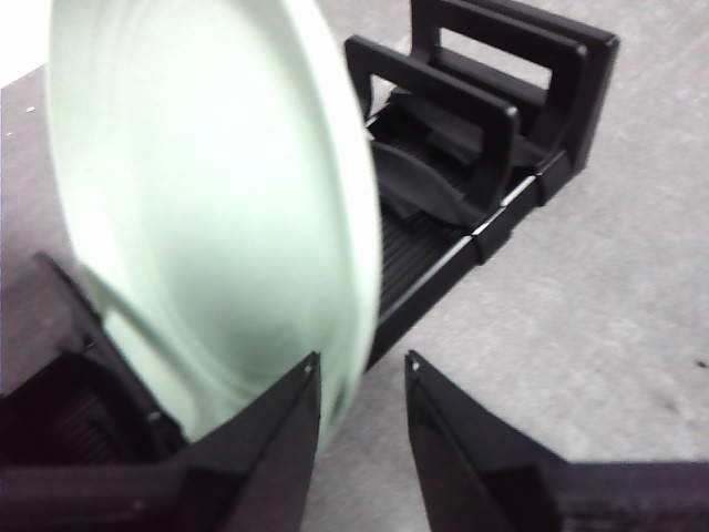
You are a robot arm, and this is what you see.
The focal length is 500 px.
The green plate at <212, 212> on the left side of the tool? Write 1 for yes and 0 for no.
1
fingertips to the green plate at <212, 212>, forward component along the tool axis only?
2.9 in
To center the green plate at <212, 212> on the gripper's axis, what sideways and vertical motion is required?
left 2.3 in and up 0.9 in
